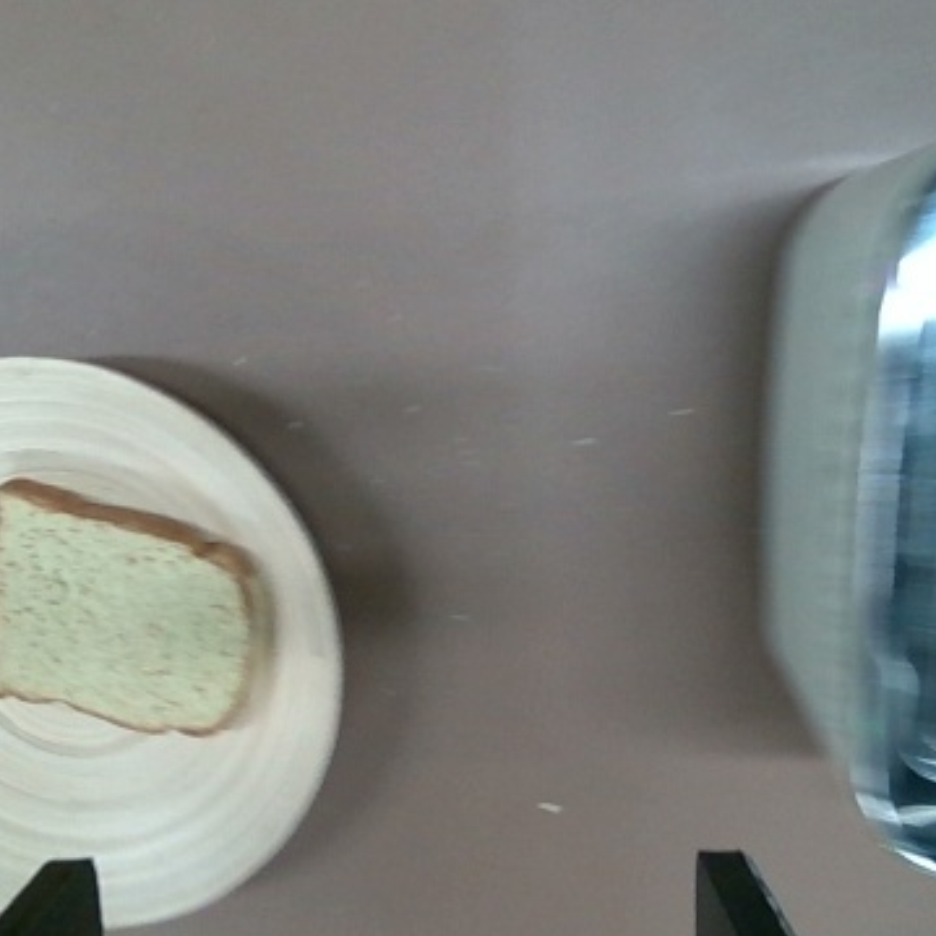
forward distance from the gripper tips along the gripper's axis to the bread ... 33.6 cm.
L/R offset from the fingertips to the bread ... Left: 15.7 cm.
